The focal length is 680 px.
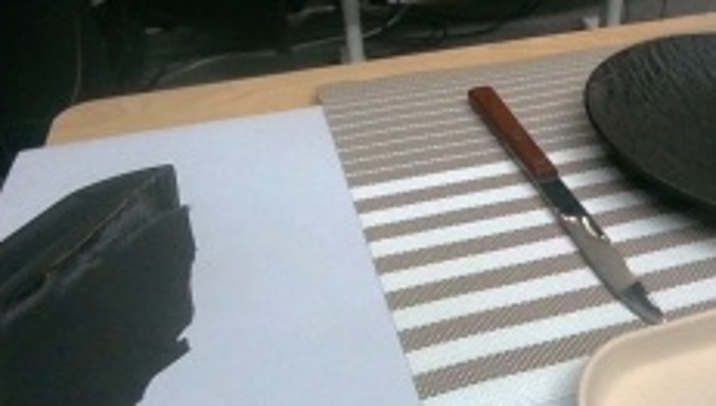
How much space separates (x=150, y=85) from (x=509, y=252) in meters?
1.77

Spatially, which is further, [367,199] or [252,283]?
[367,199]

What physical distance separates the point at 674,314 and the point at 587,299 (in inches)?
1.37

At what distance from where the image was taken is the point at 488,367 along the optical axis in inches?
9.81

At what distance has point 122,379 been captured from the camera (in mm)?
82

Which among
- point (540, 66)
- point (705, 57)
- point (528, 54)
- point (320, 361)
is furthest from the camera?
point (528, 54)

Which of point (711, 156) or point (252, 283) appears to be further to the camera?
point (711, 156)

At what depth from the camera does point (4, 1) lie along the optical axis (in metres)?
1.26

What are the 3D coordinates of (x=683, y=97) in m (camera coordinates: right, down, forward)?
(0.190, -0.061, 0.369)

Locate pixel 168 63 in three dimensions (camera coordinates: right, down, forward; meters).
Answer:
(-0.537, -0.405, 2.026)

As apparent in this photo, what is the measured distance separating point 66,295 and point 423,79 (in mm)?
392

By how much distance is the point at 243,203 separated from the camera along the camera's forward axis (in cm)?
34.8

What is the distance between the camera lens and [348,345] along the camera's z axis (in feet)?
0.87

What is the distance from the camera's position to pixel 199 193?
1.178 ft

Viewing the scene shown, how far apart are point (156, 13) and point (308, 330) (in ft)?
6.00

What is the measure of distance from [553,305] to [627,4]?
214.5 cm

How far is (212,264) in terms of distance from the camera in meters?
0.31

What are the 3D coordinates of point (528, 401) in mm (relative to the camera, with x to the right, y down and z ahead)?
(60, 70, 235)

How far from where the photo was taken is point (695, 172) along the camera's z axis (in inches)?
12.19

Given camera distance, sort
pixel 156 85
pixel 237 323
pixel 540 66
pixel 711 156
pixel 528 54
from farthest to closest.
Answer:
pixel 156 85, pixel 528 54, pixel 540 66, pixel 711 156, pixel 237 323

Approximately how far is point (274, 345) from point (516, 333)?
94 mm

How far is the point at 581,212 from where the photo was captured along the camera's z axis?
30.9cm

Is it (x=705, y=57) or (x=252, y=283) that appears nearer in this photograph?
(x=252, y=283)
